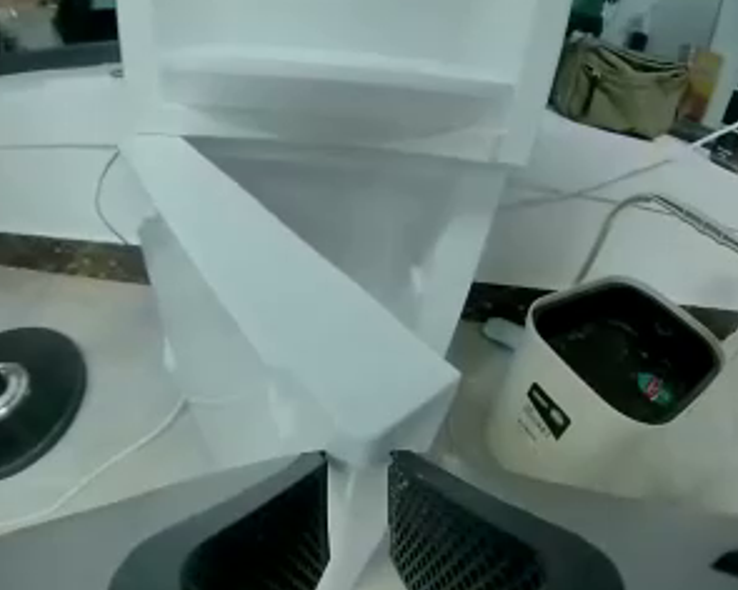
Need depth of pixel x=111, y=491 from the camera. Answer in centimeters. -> 39.2 cm
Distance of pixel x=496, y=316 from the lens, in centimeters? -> 72.8 cm
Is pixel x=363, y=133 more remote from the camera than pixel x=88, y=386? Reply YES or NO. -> NO
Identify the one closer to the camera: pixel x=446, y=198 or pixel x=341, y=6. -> pixel x=341, y=6
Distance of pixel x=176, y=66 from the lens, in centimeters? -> 20.3 cm
